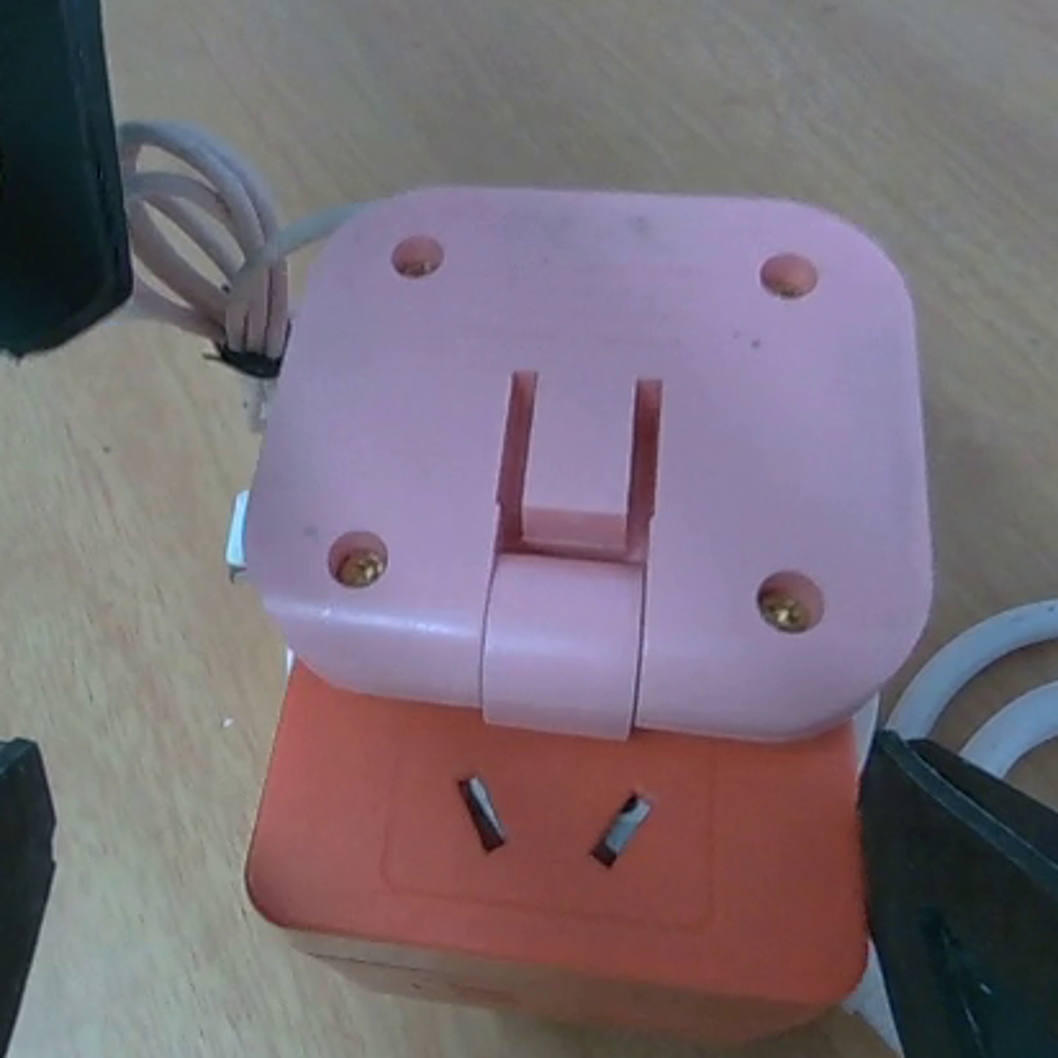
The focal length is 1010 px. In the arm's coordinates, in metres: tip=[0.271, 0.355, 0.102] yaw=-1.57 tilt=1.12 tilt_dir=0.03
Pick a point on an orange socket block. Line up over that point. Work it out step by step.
Orange socket block: at (432, 846)
Spot straight below the gripper: (452, 808)
Offset right in the image ≈ -0.002 m
Offset up in the image ≈ -0.003 m
Image right, in the arm's axes = (cos(yaw), sin(yaw)) = (cos(-1.57), sin(-1.57)) = (0.001, -1.000)
Image up, in the arm's axes = (-sin(yaw), cos(yaw)) = (1.000, 0.001)
Move = offset right × image right + offset up × image up = -0.002 × (0.001, -1.000) + (-0.003) × (1.000, 0.001) = (-0.003, 0.002) m
New position = tip + move = (0.271, 0.355) + (-0.003, 0.002) = (0.268, 0.357) m
Distance to move = √((-0.003)² + 0.002²) = 0.004 m
Lined up before the move (within 0.02 m)? 0.004 < 0.02, so yes
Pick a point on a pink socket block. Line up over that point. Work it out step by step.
Pink socket block: at (609, 424)
Spot straight below the gripper: (452, 808)
Offset right in the image ≈ 0.017 m
Offset up in the image ≈ 0.030 m
Image right, in the arm's axes = (cos(yaw), sin(yaw)) = (cos(-1.57), sin(-1.57)) = (0.001, -1.000)
Image up, in the arm's axes = (-sin(yaw), cos(yaw)) = (1.000, 0.001)
Move = offset right × image right + offset up × image up = 0.017 × (0.001, -1.000) + 0.030 × (1.000, 0.001) = (0.030, -0.017) m
New position = tip + move = (0.271, 0.355) + (0.030, -0.017) = (0.301, 0.338) m
Distance to move = √(0.030² + (-0.017)²) = 0.034 m
Lined up before the move (within 0.02 m)? 0.034 ≥ 0.02, so no
